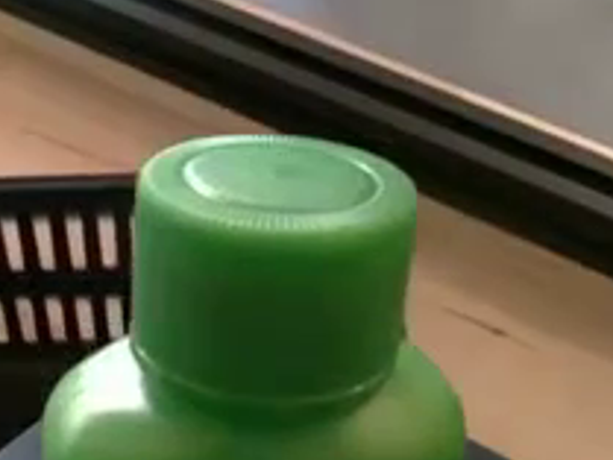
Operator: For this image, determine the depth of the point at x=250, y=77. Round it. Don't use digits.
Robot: Twenty-eight centimetres.
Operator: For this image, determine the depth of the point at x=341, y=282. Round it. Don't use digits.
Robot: Seven centimetres.
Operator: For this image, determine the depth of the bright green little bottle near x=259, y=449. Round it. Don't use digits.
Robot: Seven centimetres.
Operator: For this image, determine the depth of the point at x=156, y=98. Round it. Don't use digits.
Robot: Twenty-nine centimetres.
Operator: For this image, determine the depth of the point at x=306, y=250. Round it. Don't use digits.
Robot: Seven centimetres.
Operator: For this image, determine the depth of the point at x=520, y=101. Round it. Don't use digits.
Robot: One hundred fifty-four centimetres.
